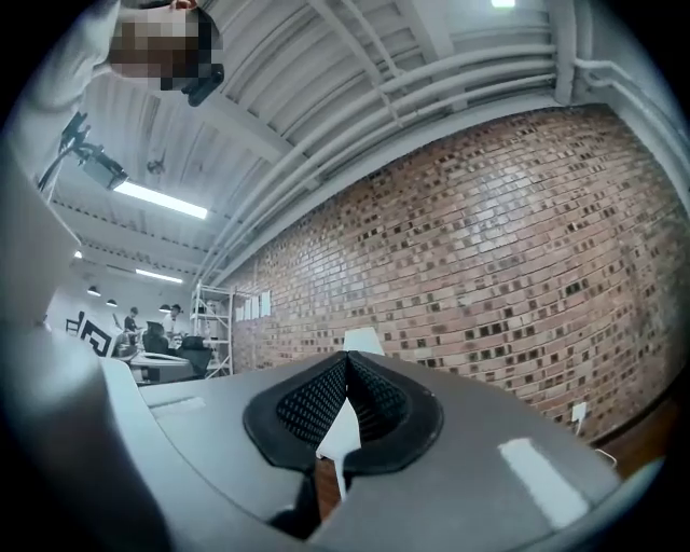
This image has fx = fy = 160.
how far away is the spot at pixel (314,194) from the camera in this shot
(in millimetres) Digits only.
1755
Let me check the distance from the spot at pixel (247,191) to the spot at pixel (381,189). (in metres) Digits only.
1.908
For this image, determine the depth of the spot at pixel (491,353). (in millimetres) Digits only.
605
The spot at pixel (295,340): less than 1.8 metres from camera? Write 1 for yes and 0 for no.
1
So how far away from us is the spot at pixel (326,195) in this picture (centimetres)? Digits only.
161.1
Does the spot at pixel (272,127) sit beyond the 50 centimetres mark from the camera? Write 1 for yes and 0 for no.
1
